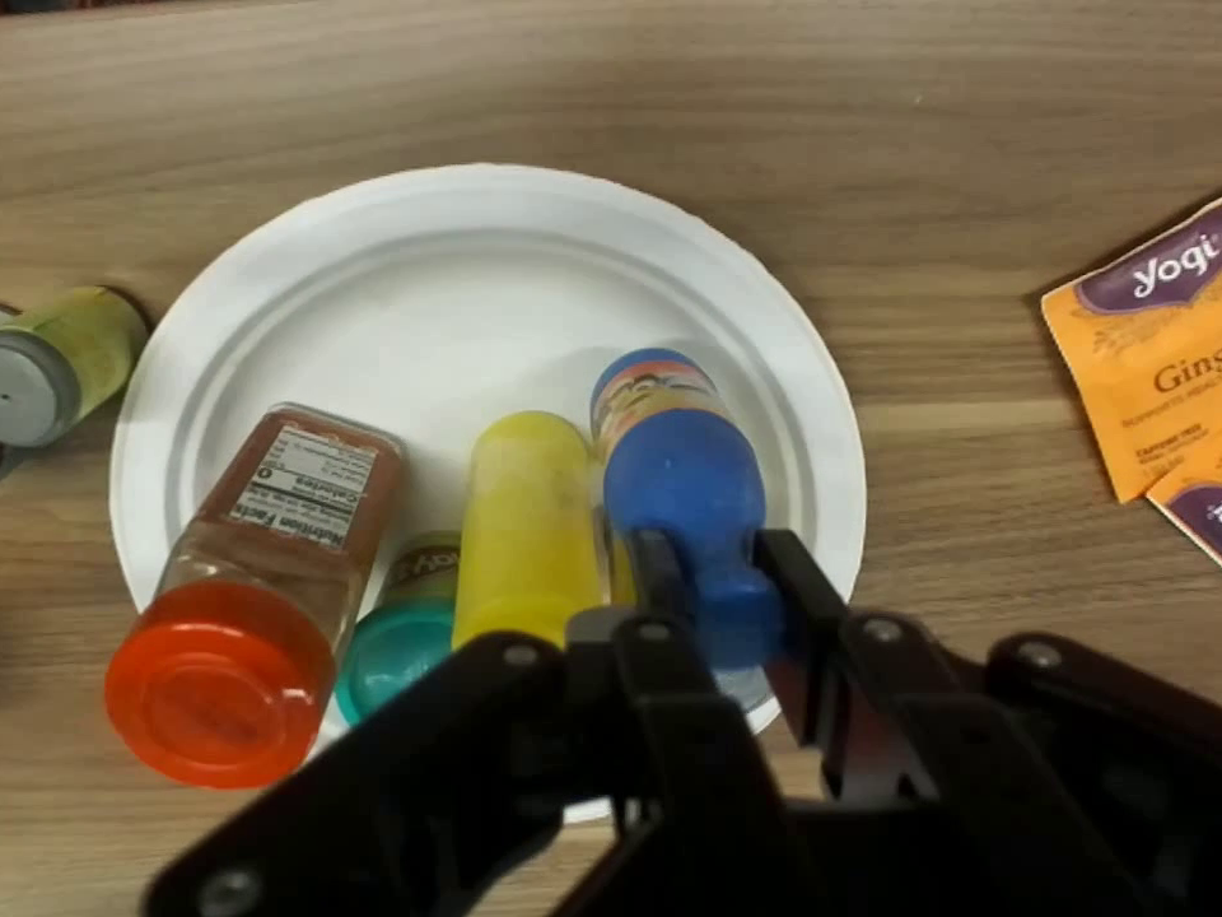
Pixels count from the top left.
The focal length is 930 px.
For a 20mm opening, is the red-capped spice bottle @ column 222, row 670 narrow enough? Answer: nope
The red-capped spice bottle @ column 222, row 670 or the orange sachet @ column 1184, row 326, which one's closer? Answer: red-capped spice bottle
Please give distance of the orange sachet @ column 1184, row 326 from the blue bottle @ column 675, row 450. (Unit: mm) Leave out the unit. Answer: 172
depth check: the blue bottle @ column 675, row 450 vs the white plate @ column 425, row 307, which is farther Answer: white plate
